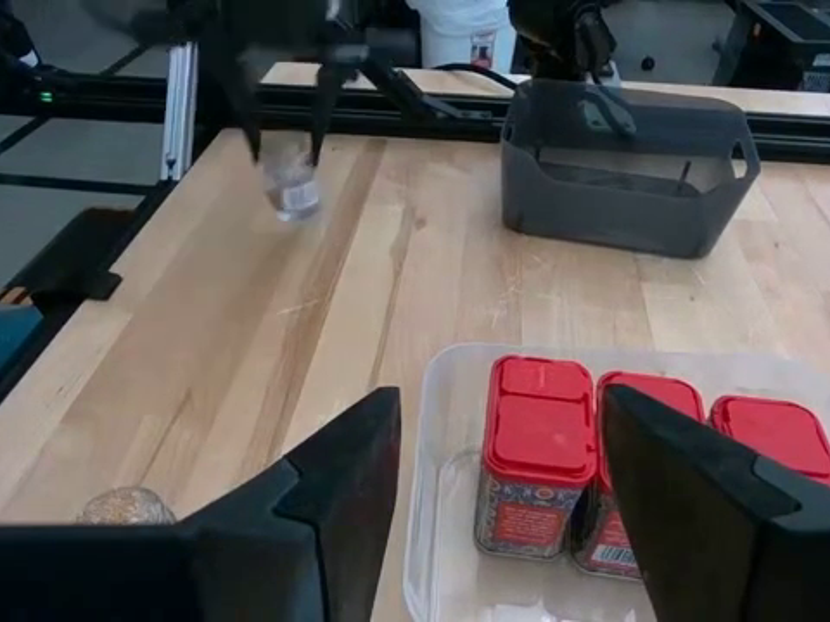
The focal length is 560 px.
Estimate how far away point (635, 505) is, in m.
0.089
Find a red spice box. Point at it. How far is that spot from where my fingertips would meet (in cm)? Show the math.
Where the fingertips would meet: pixel (497, 407), depth: about 10.9 cm
Red spice box: pixel (540, 420), depth: about 24.4 cm
Ahead = object depth - fingertip depth = 24.4 - 10.9 = 13.5 cm
Right of the fingertips: about 3.2 cm
Down from the fingertips: about 2.9 cm
Straight-line distance = sqrt(ahead^2 + right^2 + down^2) = sqrt(13.5^2 + 3.2^2 + 2.9^2) = 14.2 cm
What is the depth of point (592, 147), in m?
0.560
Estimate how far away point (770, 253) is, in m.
0.470
